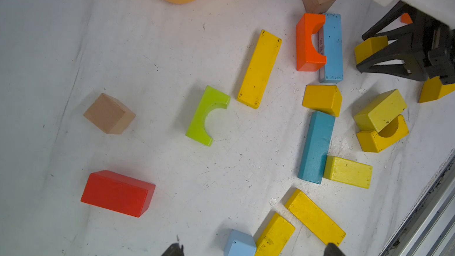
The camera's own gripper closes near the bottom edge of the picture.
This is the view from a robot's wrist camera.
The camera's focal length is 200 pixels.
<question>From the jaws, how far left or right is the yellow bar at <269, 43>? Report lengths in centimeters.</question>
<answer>2.7 cm right.</answer>
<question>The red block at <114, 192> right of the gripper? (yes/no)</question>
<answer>No.</answer>
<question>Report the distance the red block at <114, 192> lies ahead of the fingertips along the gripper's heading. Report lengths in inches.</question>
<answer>It's 3.9 in.</answer>
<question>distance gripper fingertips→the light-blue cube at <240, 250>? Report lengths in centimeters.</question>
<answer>15.2 cm away.</answer>
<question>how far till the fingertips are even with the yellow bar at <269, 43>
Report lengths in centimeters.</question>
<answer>21.6 cm ahead.</answer>
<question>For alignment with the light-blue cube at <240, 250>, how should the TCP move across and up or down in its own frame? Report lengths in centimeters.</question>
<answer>It's 0.9 cm left and 12.3 cm down.</answer>
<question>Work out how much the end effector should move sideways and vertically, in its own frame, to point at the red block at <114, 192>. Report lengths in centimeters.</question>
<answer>Move 14.1 cm left and 5.0 cm down.</answer>
